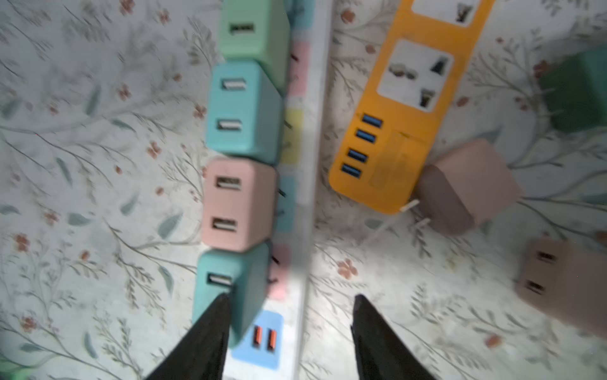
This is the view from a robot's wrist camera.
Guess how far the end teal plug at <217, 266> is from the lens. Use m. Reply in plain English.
That's 0.100 m.
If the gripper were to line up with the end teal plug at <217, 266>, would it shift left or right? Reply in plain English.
Easy: left.
